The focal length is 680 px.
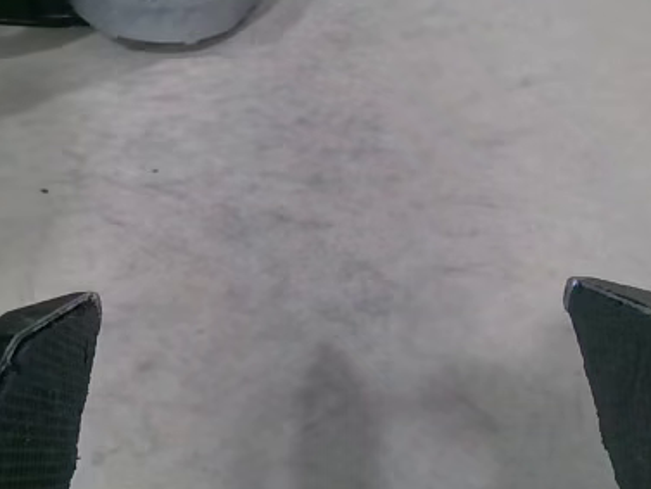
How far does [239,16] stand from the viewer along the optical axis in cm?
31.2

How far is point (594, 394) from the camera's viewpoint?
97mm

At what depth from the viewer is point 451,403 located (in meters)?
0.20

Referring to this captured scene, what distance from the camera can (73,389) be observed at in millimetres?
88

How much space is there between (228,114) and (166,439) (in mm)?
144

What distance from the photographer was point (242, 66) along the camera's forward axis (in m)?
0.31

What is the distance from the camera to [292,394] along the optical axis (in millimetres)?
199

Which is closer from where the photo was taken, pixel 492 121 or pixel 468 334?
pixel 468 334

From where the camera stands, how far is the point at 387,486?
0.18 m

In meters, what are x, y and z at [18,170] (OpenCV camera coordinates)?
(-0.124, -0.030, 0.266)

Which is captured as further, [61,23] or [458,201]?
[61,23]

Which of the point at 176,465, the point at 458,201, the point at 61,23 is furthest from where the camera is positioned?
the point at 61,23

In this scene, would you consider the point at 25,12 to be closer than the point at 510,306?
No

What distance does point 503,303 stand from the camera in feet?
0.71

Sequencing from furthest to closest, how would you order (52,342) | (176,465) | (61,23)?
(61,23) → (176,465) → (52,342)

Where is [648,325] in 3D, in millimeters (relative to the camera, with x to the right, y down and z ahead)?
(39, 10, 84)

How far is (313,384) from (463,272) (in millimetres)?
63

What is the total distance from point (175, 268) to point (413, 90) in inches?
5.04

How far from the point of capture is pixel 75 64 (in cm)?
30.7

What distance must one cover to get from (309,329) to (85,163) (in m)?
0.12

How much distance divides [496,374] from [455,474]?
0.110ft

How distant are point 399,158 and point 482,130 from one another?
0.04 m

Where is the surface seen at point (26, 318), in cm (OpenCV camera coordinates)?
(-3.6, 0.9, 8.1)
